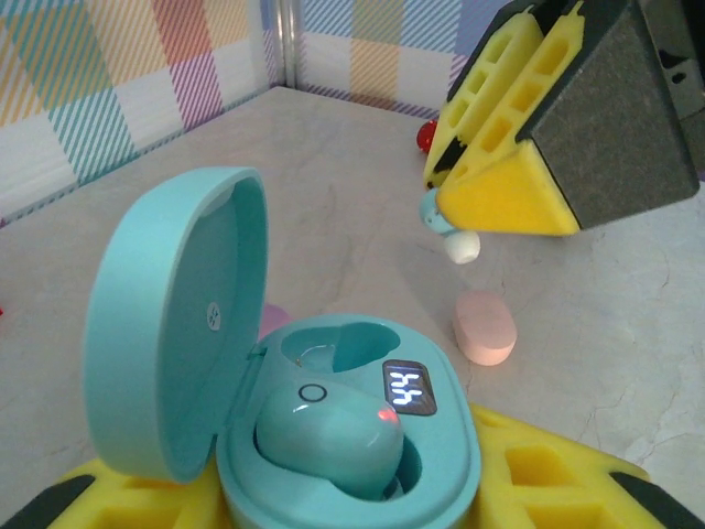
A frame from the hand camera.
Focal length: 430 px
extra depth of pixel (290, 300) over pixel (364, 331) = 26.4cm
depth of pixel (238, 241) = 9.1cm
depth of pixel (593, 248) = 42.0cm
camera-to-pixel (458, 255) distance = 15.3cm
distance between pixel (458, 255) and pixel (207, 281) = 9.9cm
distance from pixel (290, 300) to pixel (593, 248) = 29.8cm
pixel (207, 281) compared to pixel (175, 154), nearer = Pixel (207, 281)
